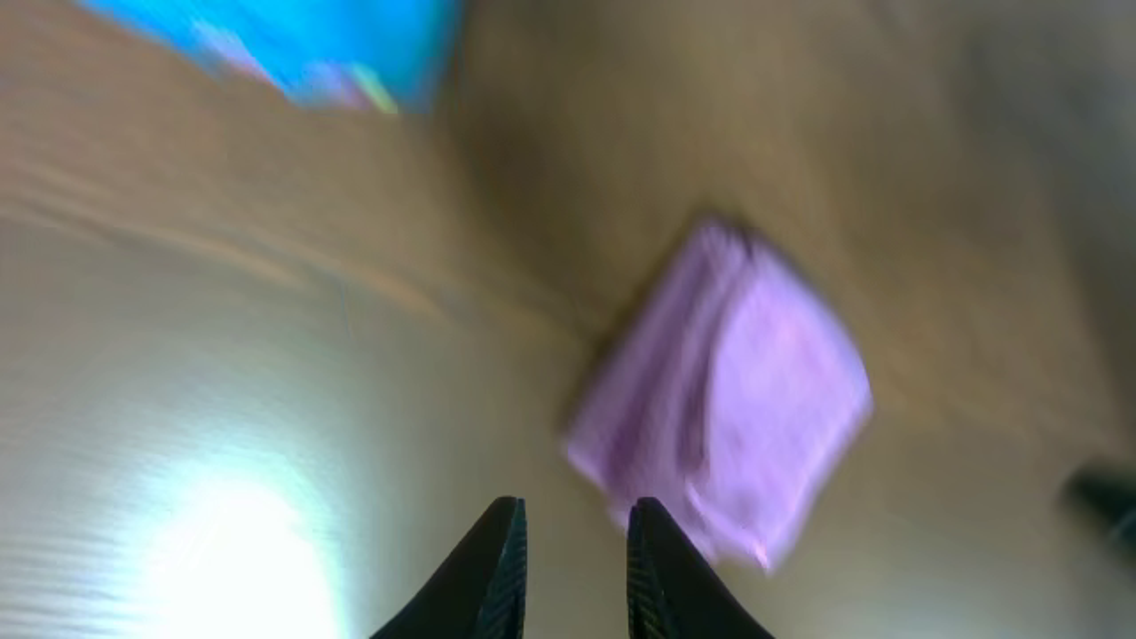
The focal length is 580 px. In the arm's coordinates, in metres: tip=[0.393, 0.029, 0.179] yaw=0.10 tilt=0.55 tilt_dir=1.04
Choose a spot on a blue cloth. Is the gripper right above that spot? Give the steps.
Blue cloth: at (304, 43)
Going straight down, the gripper lands at: (434, 381)
Offset right in the image ≈ -0.050 m
Offset up in the image ≈ 0.121 m
Image right, in the arm's axes = (cos(yaw), sin(yaw)) = (cos(0.10), sin(0.10)) = (0.995, 0.100)
Image up, in the arm's axes = (-sin(yaw), cos(yaw)) = (-0.100, 0.995)
Move = offset right · image right + offset up · image up = -0.050 · (0.995, 0.100) + 0.121 · (-0.100, 0.995) = (-0.062, 0.115) m
Target = tip + move = (0.393, 0.029) + (-0.062, 0.115) = (0.331, 0.144) m
Distance to move = √((-0.062)² + 0.115²) = 0.131 m
Lined up (within 0.02 m)? 0.131 ≥ 0.02, so no
